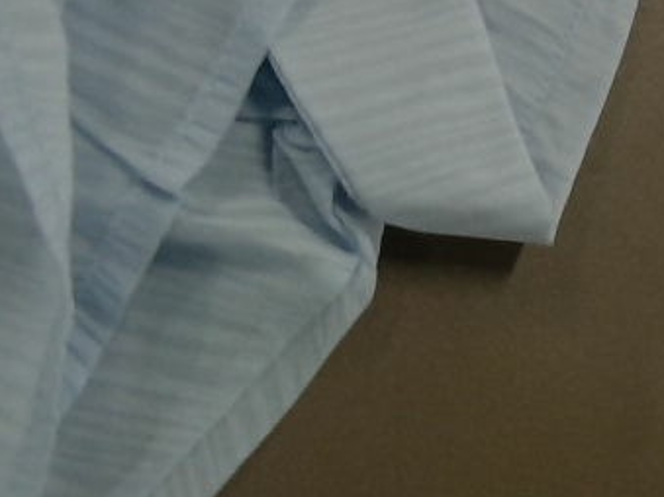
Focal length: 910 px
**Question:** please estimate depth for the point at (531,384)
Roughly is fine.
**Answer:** Somewhere near 0.20 m.

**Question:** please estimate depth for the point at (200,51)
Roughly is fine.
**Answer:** Somewhere near 0.19 m.

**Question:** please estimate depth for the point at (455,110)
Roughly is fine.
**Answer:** Somewhere near 0.20 m.

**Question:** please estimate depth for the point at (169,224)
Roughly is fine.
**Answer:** Somewhere near 0.19 m.

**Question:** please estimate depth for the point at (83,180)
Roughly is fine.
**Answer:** Somewhere near 0.19 m.

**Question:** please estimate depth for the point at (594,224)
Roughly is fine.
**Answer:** Somewhere near 0.21 m.

